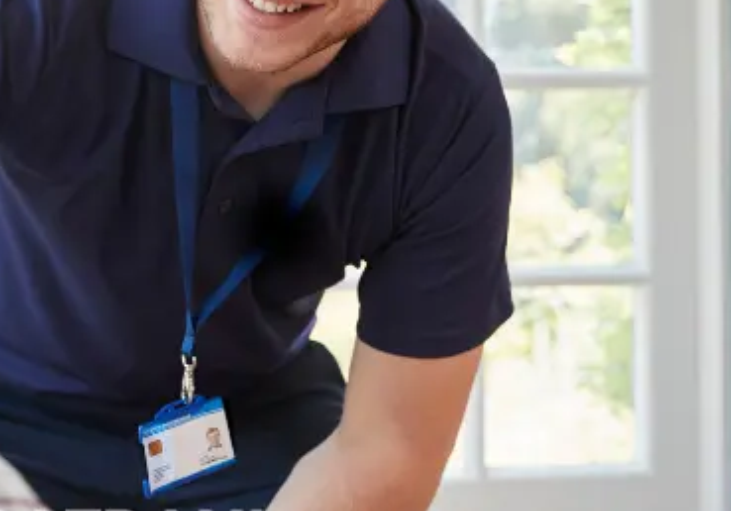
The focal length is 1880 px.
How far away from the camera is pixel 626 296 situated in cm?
368

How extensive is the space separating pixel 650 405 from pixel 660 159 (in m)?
0.47

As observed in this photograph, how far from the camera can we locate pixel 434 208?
2.18m

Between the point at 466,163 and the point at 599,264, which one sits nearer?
the point at 466,163

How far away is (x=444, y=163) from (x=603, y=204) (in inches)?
59.6

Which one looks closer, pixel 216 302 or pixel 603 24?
pixel 216 302

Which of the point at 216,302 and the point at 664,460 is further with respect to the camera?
the point at 664,460

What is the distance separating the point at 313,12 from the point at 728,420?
6.15ft

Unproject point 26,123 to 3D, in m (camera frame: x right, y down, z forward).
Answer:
(-0.38, -0.15, 2.10)

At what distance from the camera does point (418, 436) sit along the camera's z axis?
7.25 ft

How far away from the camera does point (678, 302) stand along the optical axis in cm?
366

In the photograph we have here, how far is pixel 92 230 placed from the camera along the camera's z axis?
213 cm

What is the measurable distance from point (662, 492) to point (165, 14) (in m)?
1.90

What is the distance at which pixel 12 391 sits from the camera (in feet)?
7.31

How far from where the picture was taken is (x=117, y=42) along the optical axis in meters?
2.09

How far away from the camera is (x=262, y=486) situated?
7.57ft

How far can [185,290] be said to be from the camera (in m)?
2.14

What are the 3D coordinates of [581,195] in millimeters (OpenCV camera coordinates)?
(414, -117, 3636)

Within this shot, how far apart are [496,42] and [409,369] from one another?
1.47 metres

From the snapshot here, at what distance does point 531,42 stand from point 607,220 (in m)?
0.38

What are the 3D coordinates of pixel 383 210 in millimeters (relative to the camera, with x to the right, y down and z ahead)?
(20, -52, 2177)
